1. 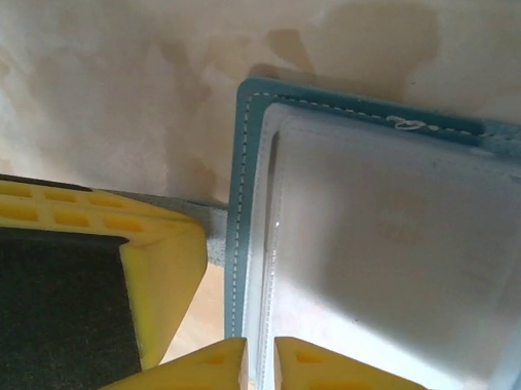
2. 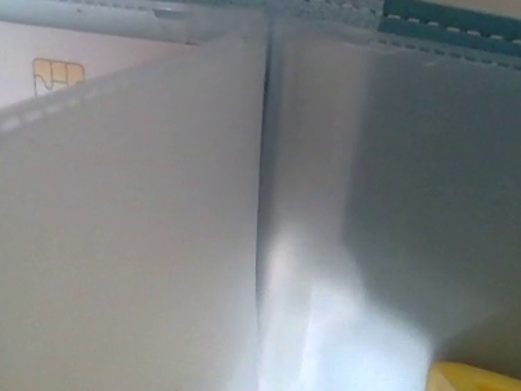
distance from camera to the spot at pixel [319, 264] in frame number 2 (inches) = 3.8
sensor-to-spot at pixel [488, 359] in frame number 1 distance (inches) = 3.5
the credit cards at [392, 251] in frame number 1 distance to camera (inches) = 3.6
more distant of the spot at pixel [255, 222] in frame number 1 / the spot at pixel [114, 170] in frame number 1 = spot at pixel [114, 170] in frame number 1
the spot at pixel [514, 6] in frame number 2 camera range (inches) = 3.3
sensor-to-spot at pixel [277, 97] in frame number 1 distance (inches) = 4.0
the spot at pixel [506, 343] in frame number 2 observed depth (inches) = 3.5
